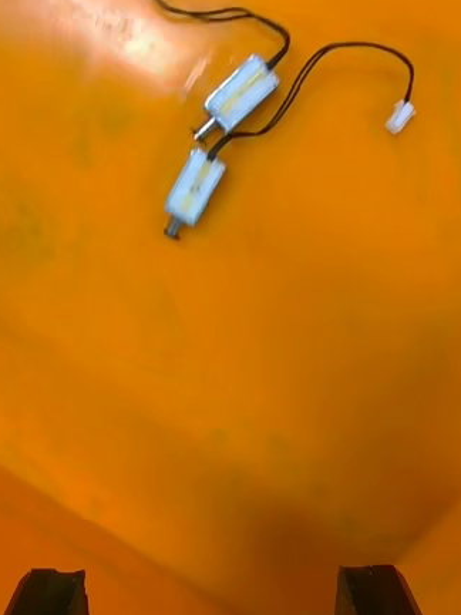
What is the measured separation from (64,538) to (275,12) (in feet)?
0.622

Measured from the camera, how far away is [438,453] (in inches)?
7.89

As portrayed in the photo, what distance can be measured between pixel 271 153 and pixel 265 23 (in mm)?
37

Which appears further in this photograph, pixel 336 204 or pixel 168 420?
pixel 168 420

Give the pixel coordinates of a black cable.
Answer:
[285,36]

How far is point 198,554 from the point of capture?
8.41 inches

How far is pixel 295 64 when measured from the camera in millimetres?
170

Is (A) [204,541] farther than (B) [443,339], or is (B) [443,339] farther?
(A) [204,541]

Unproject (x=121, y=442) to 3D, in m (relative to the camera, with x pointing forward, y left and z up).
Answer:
(0.202, 0.040, -0.049)

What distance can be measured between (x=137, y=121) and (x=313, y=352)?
95mm

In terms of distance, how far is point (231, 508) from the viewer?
0.683 ft

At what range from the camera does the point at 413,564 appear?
20.8cm

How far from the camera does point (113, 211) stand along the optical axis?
182mm

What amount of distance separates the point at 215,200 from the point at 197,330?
4.4 centimetres

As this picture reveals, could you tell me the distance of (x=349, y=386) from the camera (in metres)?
0.195

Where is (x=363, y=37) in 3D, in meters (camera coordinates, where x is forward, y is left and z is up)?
(0.168, -0.039, 0.080)

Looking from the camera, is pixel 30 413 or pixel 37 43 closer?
pixel 37 43

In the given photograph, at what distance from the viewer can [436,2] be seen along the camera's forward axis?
0.541 ft
